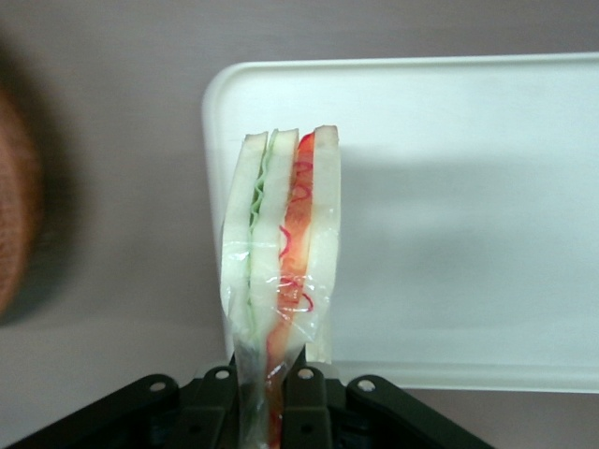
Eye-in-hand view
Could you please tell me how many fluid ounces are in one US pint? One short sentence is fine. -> There are 16 US fluid ounces in one US pint.
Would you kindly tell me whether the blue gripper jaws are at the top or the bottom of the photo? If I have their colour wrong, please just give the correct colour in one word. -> Black
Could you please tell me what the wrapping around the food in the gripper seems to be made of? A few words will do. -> Clear, thin plastic film
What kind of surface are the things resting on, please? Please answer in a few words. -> A plain greyish surface
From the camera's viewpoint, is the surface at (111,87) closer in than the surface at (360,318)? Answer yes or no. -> yes
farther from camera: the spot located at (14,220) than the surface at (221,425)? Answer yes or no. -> yes
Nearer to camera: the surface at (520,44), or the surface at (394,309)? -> the surface at (520,44)
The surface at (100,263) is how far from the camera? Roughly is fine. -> 312 millimetres
